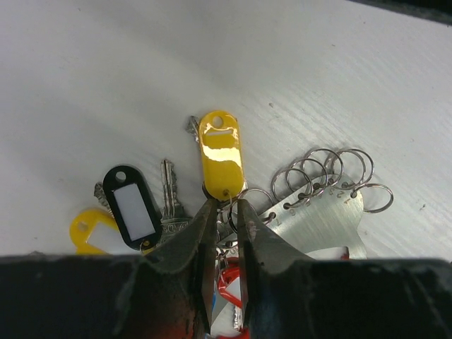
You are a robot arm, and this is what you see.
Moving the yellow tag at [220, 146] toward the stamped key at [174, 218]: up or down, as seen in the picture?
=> down
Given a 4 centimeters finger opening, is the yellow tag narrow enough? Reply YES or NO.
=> YES
